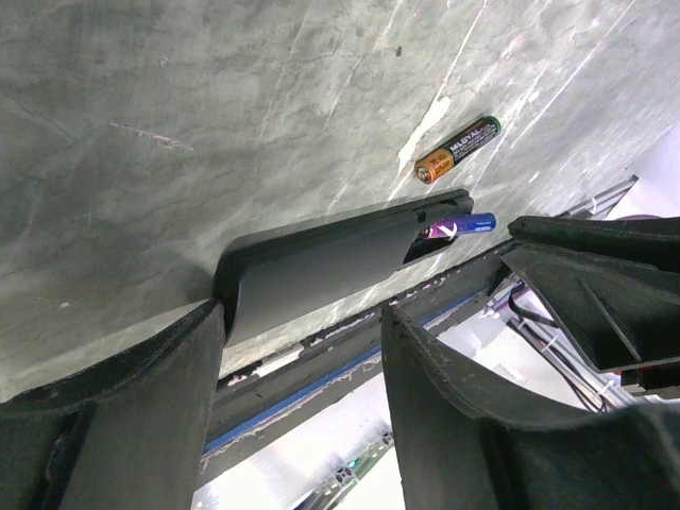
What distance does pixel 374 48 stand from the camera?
12.6 cm

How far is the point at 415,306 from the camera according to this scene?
341mm

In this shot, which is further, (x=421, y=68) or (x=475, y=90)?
(x=475, y=90)

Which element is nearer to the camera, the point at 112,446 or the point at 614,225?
the point at 112,446

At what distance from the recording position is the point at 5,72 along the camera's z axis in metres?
0.072

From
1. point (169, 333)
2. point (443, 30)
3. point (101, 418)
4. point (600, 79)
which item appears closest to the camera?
point (101, 418)

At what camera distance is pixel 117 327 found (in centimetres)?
13.4

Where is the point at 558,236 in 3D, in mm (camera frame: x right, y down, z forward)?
(110, -9, 235)

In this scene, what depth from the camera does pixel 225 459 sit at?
276mm

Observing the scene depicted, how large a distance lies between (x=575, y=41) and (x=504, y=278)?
28.1cm

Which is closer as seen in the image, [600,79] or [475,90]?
[475,90]

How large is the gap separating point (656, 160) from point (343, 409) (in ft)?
1.937

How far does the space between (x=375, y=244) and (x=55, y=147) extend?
5.09 inches

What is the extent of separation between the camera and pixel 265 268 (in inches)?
5.84

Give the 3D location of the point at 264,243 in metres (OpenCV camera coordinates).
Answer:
(-0.025, -0.004, 0.153)

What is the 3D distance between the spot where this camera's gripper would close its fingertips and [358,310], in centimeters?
12.0

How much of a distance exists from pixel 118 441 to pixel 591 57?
0.881 ft

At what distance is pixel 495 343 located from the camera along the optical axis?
0.937 m

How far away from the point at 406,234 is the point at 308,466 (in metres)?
0.408

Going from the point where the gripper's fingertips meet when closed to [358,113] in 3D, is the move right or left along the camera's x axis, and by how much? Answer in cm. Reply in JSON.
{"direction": "right", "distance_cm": 1.8}

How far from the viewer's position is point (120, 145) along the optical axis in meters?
0.094

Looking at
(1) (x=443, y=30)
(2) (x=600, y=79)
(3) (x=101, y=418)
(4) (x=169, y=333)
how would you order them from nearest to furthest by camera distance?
(3) (x=101, y=418)
(4) (x=169, y=333)
(1) (x=443, y=30)
(2) (x=600, y=79)

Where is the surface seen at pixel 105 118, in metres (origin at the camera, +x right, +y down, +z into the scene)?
(-0.046, -0.027, 0.088)

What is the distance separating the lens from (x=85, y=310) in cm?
12.0

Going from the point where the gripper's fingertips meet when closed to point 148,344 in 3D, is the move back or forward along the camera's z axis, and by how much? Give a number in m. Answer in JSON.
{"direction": "back", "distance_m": 0.047}

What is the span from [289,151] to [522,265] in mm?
152

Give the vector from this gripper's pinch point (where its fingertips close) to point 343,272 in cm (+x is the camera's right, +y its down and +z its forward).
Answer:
(1.4, -1.1, 3.8)
